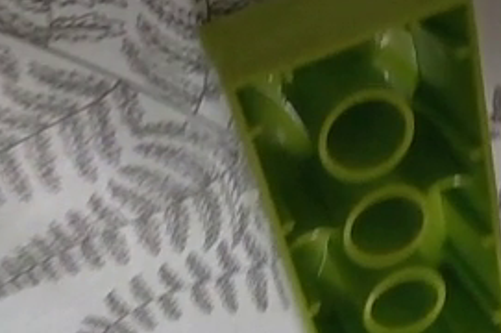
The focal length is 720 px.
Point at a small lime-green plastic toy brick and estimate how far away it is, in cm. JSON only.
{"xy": [350, 73], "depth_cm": 9.2}
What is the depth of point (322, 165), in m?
0.102
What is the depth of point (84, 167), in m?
0.112
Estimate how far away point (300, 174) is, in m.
0.103
